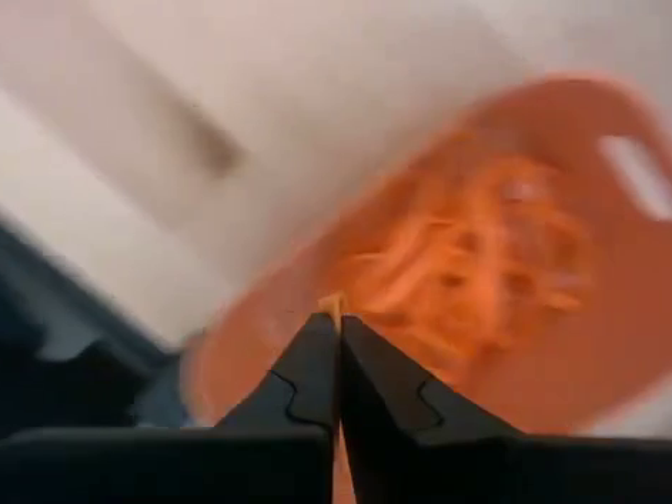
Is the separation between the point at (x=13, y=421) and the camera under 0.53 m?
yes

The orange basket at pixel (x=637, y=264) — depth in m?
0.170 m

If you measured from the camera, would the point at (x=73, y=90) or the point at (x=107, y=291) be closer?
the point at (x=73, y=90)

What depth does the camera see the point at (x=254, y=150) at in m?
0.178 m

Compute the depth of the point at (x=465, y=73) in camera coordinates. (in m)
0.171 m

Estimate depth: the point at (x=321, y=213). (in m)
0.187 m

